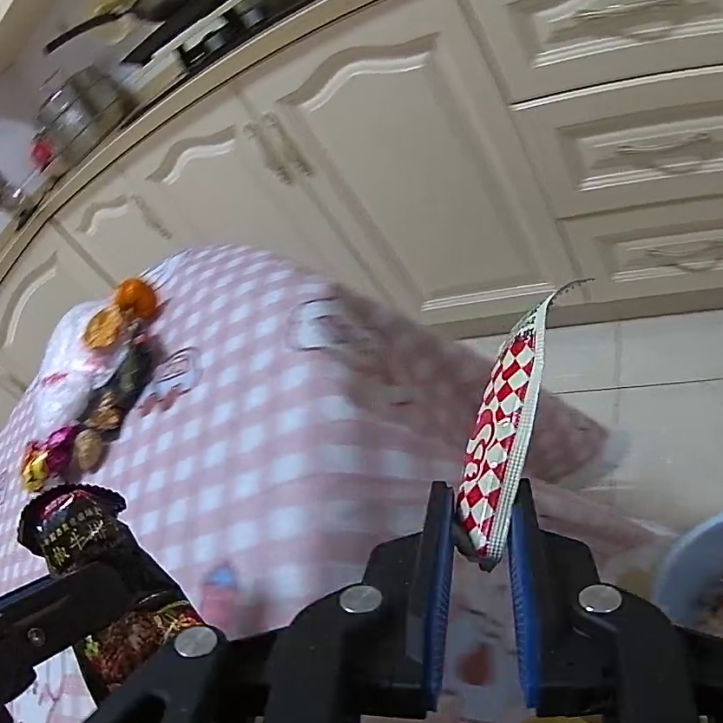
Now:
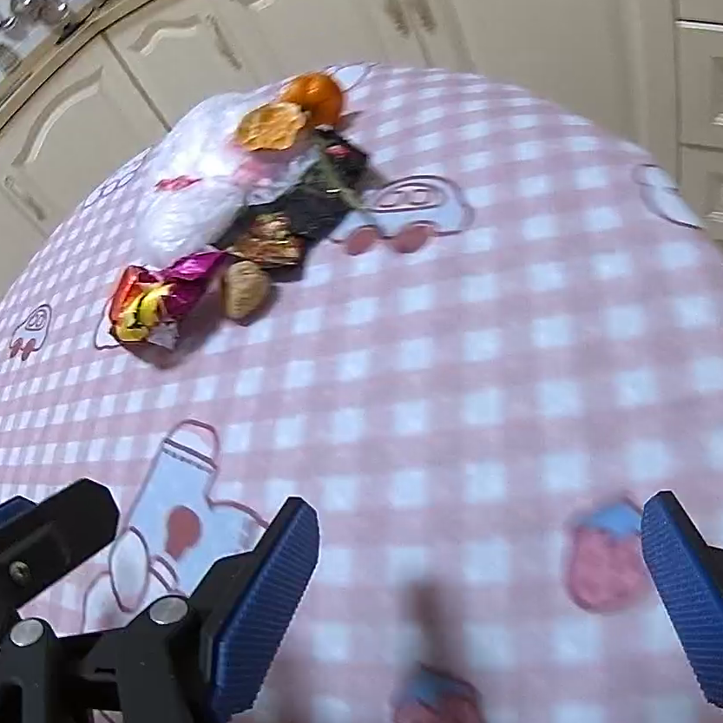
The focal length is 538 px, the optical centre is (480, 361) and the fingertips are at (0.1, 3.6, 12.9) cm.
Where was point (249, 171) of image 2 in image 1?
[91, 364]
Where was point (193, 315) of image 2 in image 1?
[69, 469]
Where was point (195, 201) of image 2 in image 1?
[61, 391]
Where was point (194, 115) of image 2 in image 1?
[63, 323]
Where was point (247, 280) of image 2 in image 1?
[86, 443]
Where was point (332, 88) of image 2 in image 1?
[144, 287]
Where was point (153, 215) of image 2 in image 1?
[40, 404]
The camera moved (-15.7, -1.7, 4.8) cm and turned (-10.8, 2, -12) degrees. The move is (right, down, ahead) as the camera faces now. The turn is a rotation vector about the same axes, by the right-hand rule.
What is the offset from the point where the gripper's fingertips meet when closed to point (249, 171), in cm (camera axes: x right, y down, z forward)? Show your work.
In image 1: (91, 364)
Lens distortion: too large to triangulate
Depth ≈ 23.2 cm
Right of the camera ≈ -11.2 cm
Down from the camera ≈ -9.2 cm
From the fingertips = (right, down, depth) − fingertips = (-11.2, -9.2, 23.2) − (0.1, 3.6, 12.9) = (-11.3, -12.8, 10.3) cm
Would the fingertips close on that exact spot? no
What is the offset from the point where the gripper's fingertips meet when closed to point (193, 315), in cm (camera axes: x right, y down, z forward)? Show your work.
In image 1: (69, 469)
Lens distortion: too large to triangulate
Depth ≈ 23.1 cm
Right of the camera ≈ -13.7 cm
Down from the camera ≈ -2.2 cm
From the fingertips = (right, down, depth) − fingertips = (-13.7, -2.2, 23.1) − (0.1, 3.6, 12.9) = (-13.8, -5.8, 10.2) cm
Would the fingertips close on that exact spot? no
